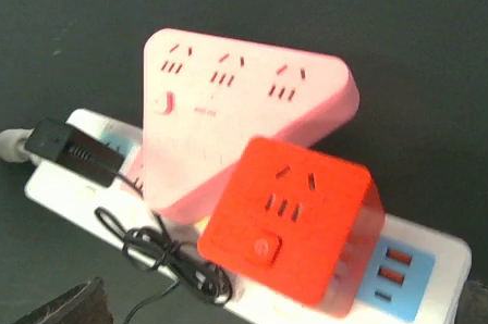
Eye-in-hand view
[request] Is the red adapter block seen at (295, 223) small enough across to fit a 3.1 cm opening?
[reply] nope
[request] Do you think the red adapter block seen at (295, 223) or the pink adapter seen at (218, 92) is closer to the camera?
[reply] the red adapter block
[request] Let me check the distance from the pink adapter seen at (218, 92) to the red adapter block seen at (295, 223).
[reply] 11.2 cm
